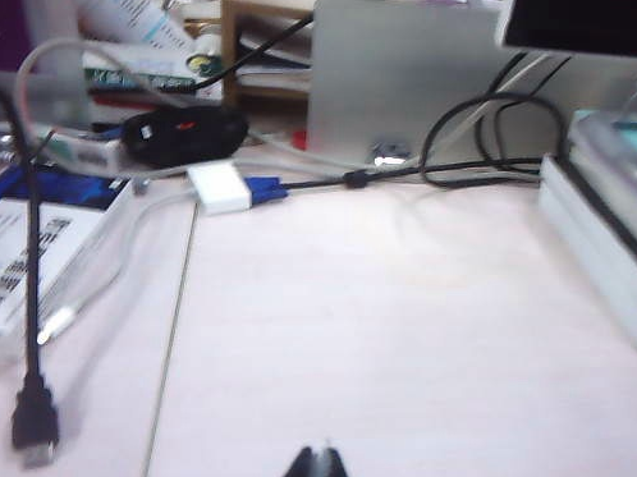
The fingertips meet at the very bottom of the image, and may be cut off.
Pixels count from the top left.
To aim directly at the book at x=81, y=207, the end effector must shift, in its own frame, down.
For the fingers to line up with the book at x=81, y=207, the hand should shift 8 inches to the left.
